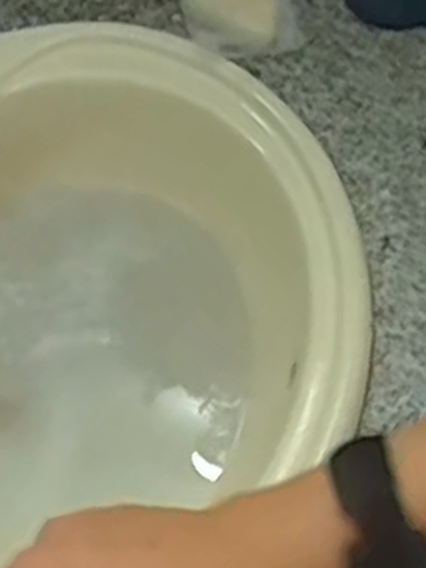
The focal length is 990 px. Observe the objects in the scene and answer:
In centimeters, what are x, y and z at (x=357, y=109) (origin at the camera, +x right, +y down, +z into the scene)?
(11.5, -13.9, 77.8)

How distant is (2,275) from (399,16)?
390 mm

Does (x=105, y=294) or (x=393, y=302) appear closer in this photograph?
(x=393, y=302)

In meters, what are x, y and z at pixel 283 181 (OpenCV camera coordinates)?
(0.053, -0.078, 0.742)

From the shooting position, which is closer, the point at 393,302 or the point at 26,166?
the point at 393,302

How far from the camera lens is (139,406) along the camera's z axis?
765mm

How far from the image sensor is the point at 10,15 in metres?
0.827

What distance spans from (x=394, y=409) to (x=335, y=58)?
0.302 metres

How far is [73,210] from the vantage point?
78.6cm

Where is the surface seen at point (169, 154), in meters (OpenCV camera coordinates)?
(-0.034, -0.103, 0.780)

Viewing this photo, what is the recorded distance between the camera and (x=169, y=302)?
0.778 m

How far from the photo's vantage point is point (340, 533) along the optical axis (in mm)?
398

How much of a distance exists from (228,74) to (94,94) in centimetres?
10.8

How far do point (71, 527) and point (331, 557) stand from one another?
121mm

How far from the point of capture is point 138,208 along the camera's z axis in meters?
0.787

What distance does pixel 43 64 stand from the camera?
30.96 inches

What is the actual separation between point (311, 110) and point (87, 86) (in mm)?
180

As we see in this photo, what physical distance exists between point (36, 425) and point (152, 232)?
17.1 centimetres

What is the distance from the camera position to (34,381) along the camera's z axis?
0.757 metres

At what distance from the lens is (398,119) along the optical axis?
0.772 meters

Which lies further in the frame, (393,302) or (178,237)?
(178,237)
